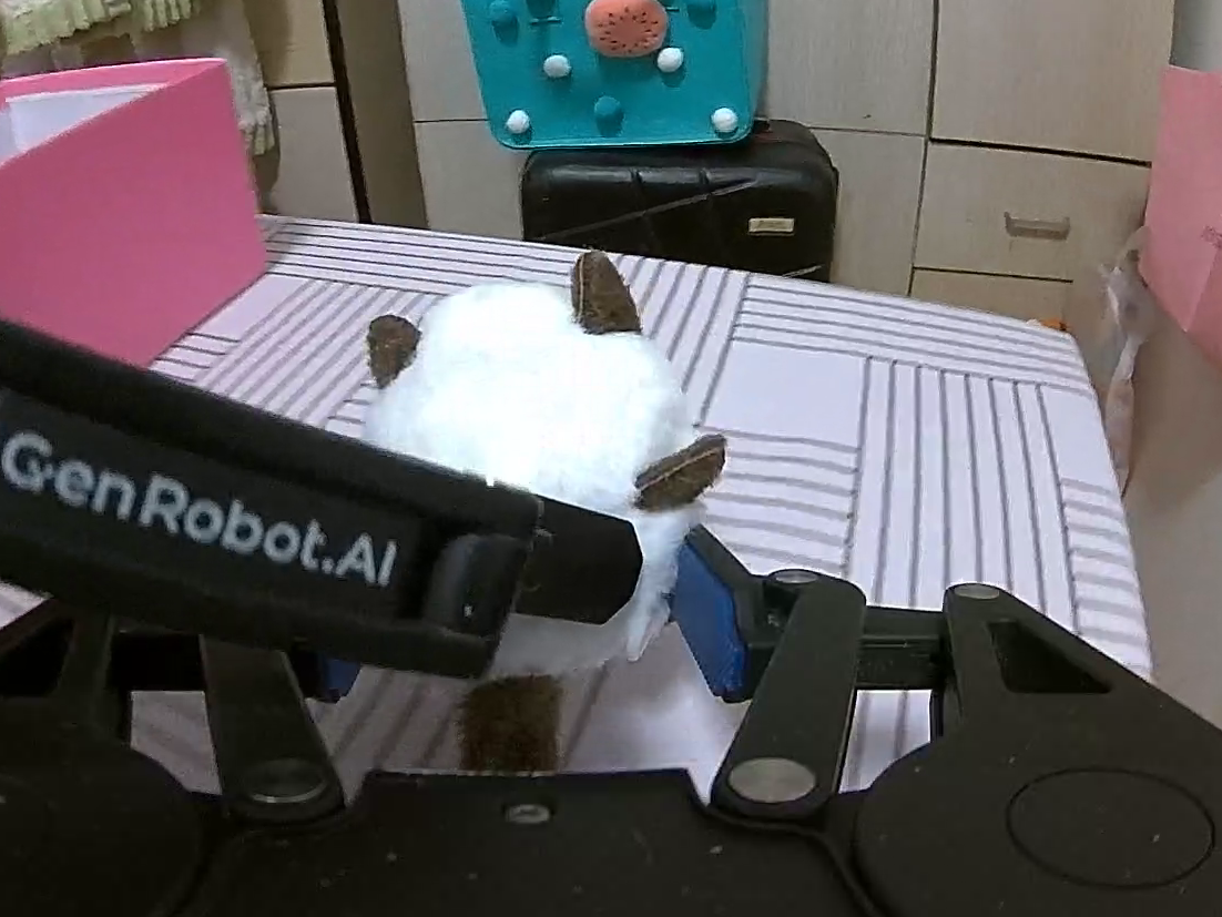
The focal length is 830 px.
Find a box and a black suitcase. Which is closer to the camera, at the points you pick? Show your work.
Box: at (84, 205), depth: about 27.7 cm
Black suitcase: at (750, 205), depth: about 81.8 cm
Comparison: 27.7 < 81.8
Answer: box
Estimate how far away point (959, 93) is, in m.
0.885
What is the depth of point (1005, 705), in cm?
6.5
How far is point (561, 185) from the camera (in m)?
0.860
